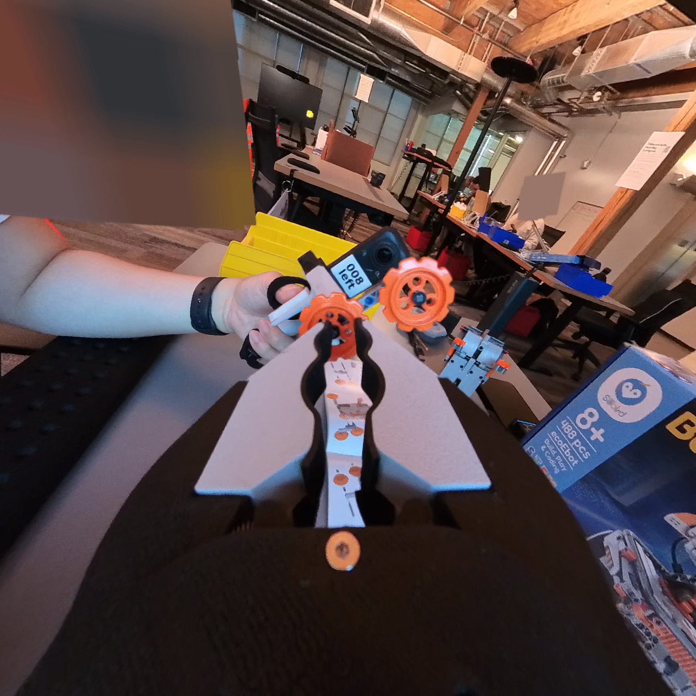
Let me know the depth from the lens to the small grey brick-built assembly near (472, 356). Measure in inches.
17.5 in
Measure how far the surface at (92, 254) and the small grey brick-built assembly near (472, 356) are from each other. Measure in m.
0.503 m
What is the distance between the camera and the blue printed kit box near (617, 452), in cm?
23.9 cm
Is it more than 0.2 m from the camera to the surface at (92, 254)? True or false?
true
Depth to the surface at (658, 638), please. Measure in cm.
19.1 cm
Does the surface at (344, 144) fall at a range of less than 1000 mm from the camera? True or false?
false
